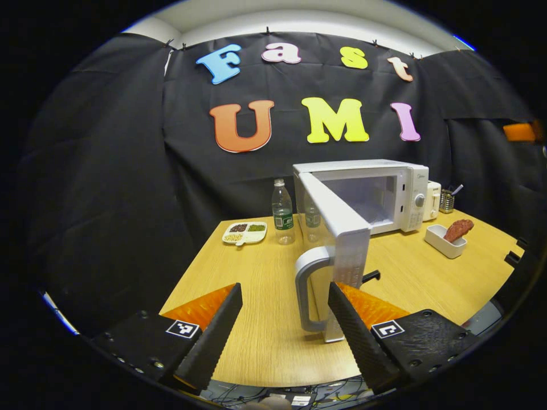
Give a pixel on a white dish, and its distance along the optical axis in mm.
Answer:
[440, 240], 334 mm

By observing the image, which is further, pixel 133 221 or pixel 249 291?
pixel 133 221

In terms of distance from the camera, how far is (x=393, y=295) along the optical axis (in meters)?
0.259

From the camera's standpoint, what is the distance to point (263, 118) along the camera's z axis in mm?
777

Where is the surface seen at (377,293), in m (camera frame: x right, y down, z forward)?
(0.203, 0.201, 0.278)

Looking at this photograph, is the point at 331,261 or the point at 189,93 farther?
the point at 189,93

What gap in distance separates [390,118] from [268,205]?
2.896ft

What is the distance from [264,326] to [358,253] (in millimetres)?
247

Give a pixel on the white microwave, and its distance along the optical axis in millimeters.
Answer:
[383, 191], 514 millimeters

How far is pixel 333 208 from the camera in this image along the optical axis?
175 mm

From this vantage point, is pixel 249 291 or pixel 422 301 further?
pixel 249 291

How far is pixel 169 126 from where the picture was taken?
2.345 ft

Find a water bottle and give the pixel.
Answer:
(282,211)

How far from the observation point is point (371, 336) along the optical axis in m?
0.058

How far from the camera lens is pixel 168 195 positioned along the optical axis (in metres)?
0.747

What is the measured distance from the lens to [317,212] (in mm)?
196

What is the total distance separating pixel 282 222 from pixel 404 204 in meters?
0.384

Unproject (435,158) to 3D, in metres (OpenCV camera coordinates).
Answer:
(1.039, -0.360, 0.791)

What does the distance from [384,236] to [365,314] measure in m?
0.496

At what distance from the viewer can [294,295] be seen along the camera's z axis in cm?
32.6
